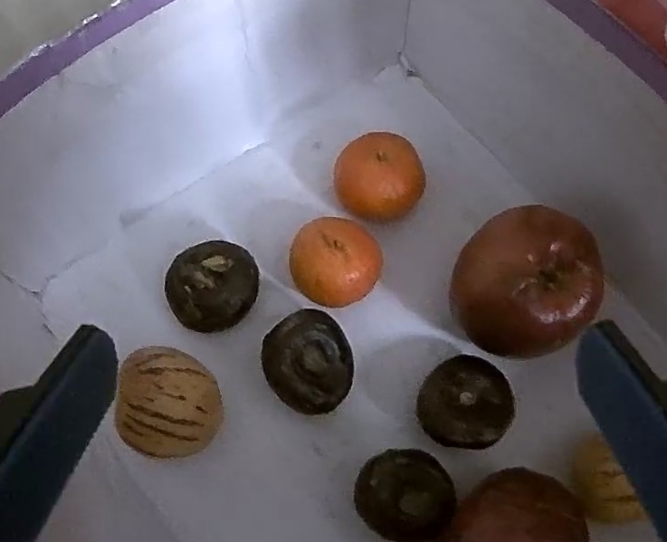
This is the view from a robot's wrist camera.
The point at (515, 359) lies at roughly two hundred forty-five millimetres from the camera.
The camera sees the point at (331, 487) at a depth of two hundred twenty-nine millimetres.
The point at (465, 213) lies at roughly two hundred sixty-eight millimetres from the camera.
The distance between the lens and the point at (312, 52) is two hundred fifty-one millimetres.
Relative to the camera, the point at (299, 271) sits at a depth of two hundred thirty-seven millimetres.
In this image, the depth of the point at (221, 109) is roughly two hundred forty-six millimetres.
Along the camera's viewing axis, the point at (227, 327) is two hundred forty-six millimetres out.
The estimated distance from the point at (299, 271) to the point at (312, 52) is one hundred four millimetres.
